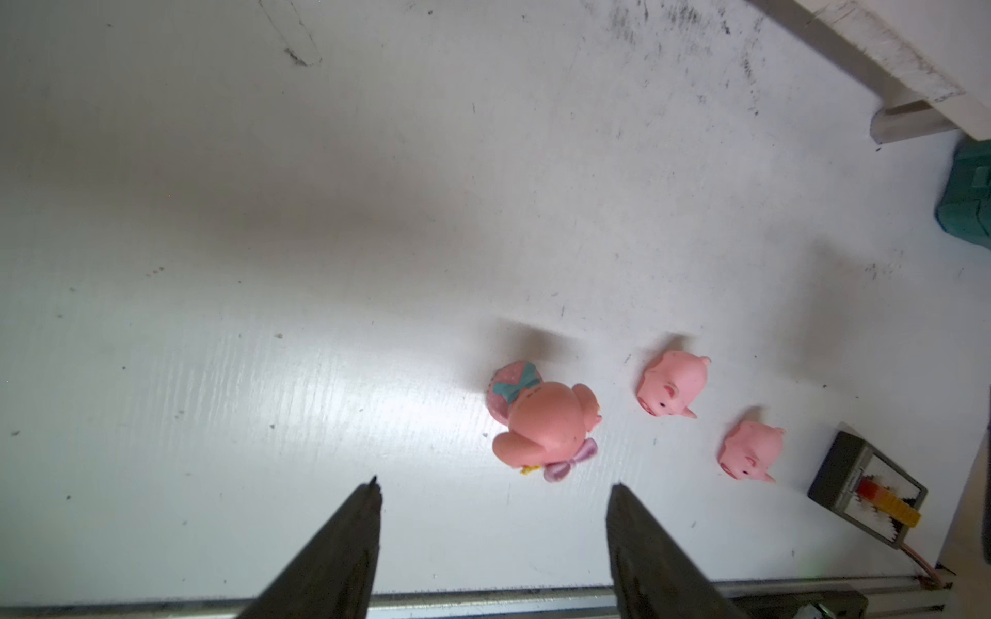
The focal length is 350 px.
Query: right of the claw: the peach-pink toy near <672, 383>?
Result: yes
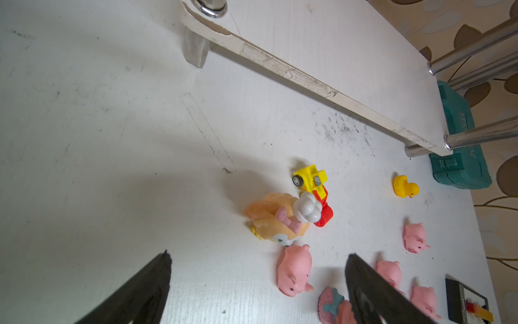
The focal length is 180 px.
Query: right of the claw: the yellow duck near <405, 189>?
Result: yes
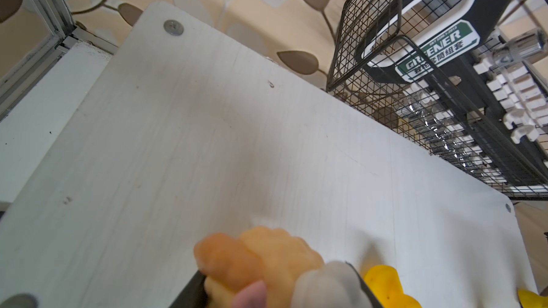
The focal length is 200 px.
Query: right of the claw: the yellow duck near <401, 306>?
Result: yes
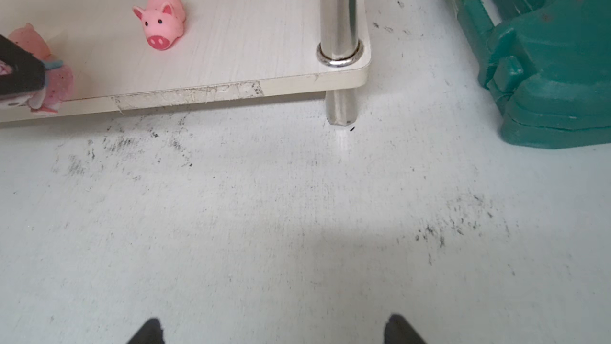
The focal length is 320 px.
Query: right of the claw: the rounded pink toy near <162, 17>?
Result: no
